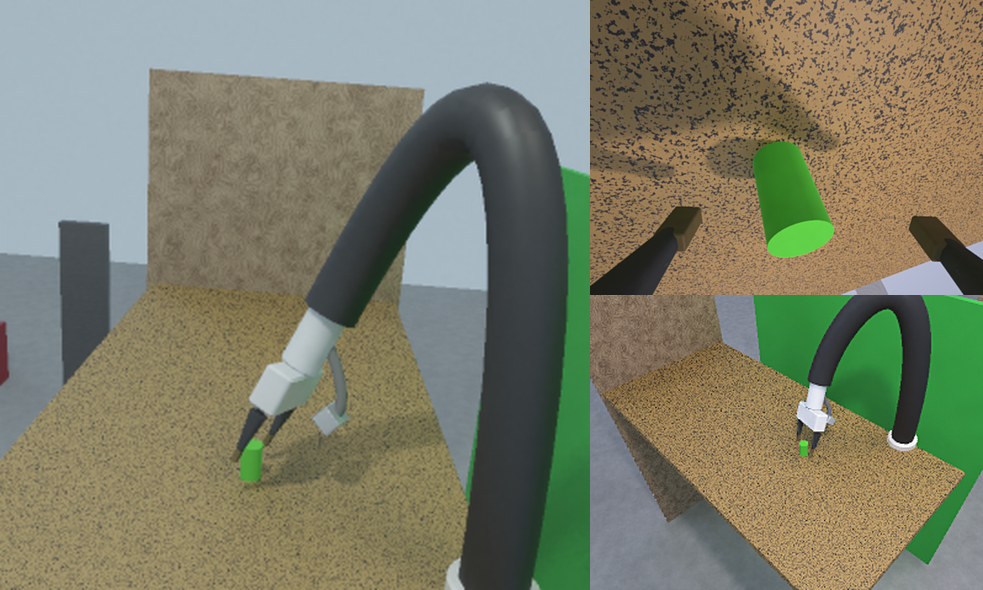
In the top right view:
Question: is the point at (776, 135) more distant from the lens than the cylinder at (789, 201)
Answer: Yep.

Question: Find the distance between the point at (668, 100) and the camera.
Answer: 8.3 cm.

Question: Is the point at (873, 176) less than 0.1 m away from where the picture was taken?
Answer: Nope.

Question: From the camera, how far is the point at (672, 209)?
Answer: 12.2 cm.

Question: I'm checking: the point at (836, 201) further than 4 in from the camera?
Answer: Yep.

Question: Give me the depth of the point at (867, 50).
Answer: 8.9 cm.

